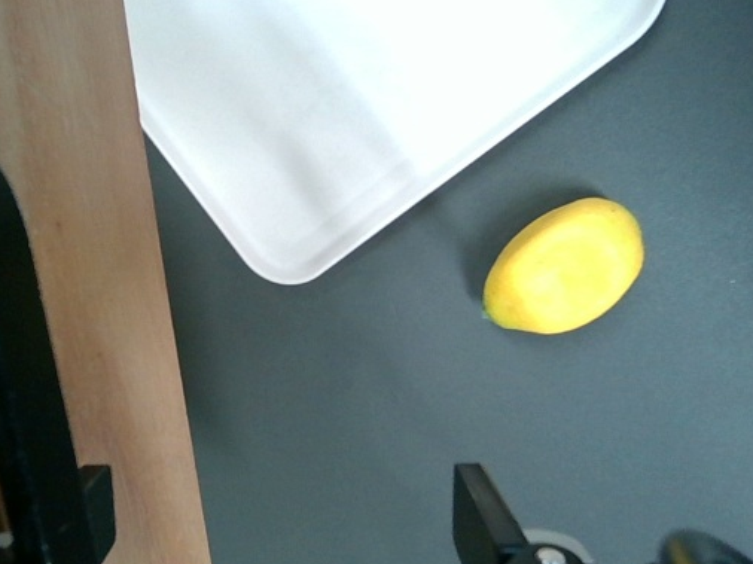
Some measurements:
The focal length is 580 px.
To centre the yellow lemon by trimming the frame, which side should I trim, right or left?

Left.

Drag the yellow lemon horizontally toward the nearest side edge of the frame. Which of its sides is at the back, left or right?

Left.

